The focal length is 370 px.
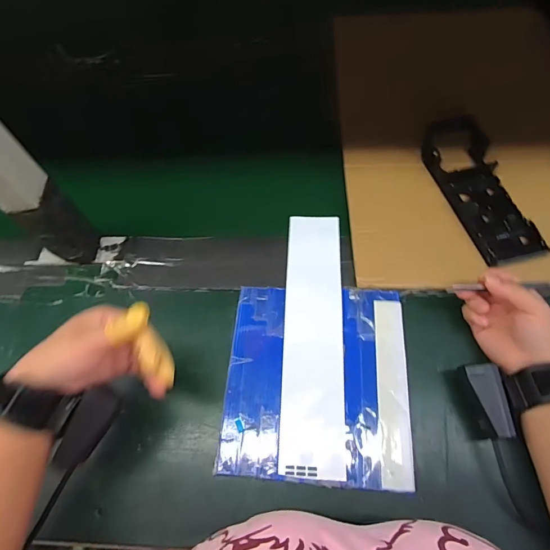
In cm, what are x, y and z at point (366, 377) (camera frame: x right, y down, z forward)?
(9.8, 11.1, 39.3)

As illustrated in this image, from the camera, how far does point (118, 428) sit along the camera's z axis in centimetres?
39.5

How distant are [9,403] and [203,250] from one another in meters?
0.278

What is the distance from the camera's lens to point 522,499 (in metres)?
0.338

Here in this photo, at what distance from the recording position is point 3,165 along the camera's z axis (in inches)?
13.44

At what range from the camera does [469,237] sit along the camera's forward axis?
1.529ft

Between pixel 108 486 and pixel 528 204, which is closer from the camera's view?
pixel 108 486

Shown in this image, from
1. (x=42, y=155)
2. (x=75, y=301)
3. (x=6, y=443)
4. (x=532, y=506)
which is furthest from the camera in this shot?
(x=42, y=155)

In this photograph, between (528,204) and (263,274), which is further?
(528,204)

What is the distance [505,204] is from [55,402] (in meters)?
0.558

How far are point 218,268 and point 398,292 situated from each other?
0.230 m

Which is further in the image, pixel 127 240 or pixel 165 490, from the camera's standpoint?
pixel 127 240

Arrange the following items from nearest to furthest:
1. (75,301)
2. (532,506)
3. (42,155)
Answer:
(532,506)
(75,301)
(42,155)

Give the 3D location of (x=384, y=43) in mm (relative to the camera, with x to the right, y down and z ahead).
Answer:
(178, -375, 591)

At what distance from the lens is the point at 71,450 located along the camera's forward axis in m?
0.311

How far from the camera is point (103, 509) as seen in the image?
35.9 centimetres

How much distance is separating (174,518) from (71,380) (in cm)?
16.6

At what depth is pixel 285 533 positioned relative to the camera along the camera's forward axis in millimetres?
241

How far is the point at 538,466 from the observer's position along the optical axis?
34.0cm

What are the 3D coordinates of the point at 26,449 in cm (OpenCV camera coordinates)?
(-19.9, 13.9, 29.2)

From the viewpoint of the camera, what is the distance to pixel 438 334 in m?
0.419

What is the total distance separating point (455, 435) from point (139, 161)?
24.25 inches

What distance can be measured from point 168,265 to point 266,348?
0.177m
